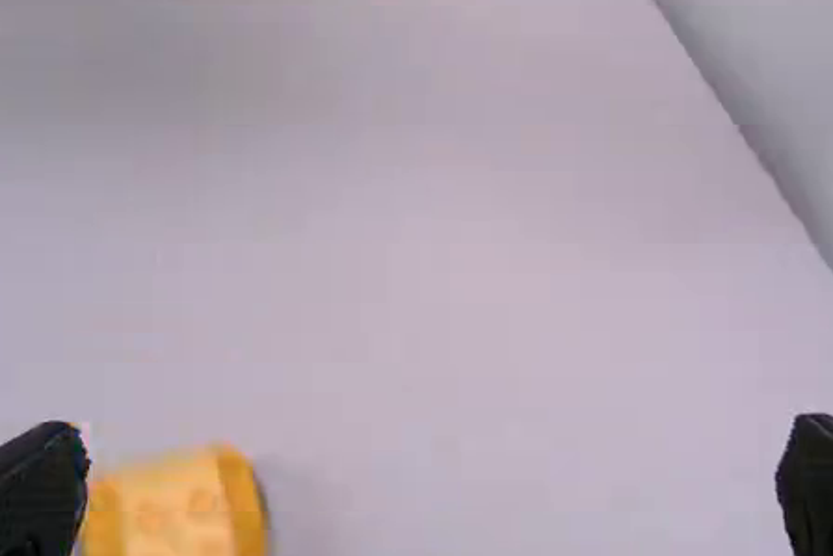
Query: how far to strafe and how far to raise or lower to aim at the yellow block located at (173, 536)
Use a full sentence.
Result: Lining up the fingers on the yellow block located at (173, 536) means moving them 8.2 cm left and 12.1 cm down.
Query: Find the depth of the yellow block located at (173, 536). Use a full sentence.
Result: Looking through the camera, the yellow block located at (173, 536) is about 22.4 cm away.
